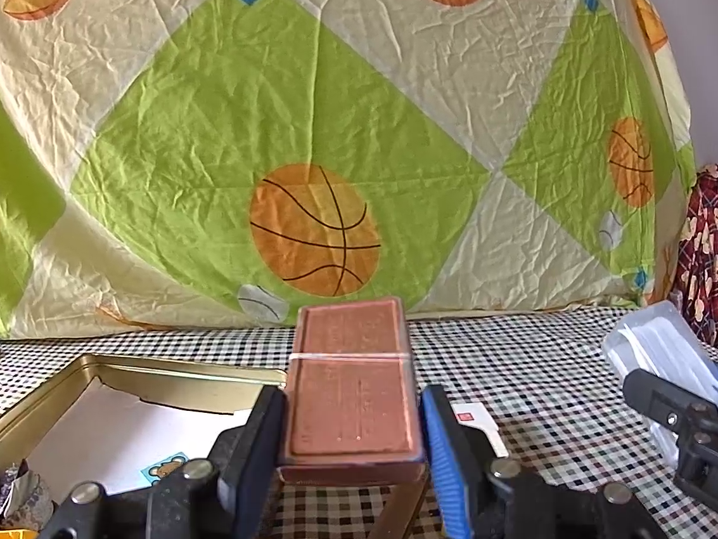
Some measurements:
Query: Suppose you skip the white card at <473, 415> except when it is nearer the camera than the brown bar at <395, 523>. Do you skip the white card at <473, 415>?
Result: yes
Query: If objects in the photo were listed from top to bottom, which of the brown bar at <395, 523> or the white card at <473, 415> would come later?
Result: the brown bar
